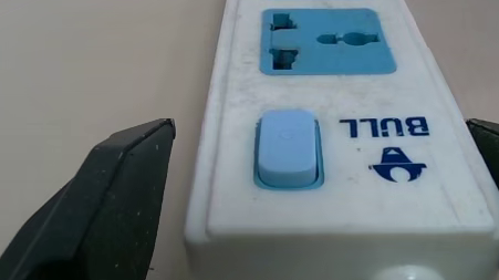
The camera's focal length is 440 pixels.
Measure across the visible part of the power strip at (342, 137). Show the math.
Real size: about 5.4 cm
Edges: (201, 137), (470, 137)
Size in pixels = 470 - 201 = 269 px
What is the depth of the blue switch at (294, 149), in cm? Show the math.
Real size: about 1.1 cm
Edges: (257, 149), (319, 149)
Size in pixels = 319 - 257 = 62 px
Distance from the camera = focal length * real size / size in pixels = 440 * 1.1 / 62 = 7.8 cm
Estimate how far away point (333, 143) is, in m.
0.086
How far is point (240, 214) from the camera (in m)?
0.074
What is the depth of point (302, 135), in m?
0.083
